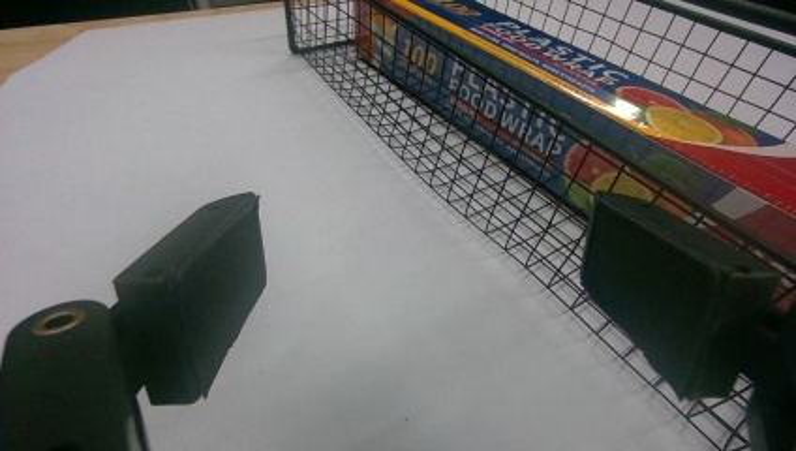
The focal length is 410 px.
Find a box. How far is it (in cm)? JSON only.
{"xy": [714, 158], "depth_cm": 16.1}
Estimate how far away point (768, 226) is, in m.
0.146
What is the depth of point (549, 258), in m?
0.196
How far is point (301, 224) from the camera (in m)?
0.198
